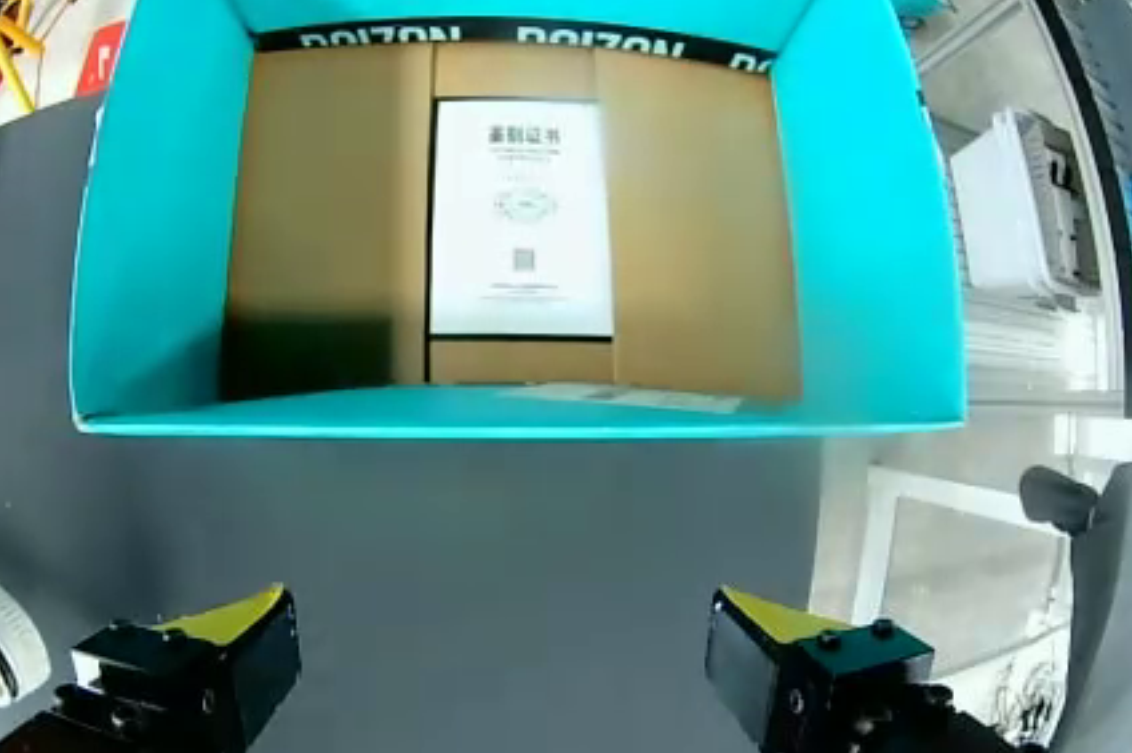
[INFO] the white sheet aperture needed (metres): 0.11
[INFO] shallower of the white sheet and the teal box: teal box
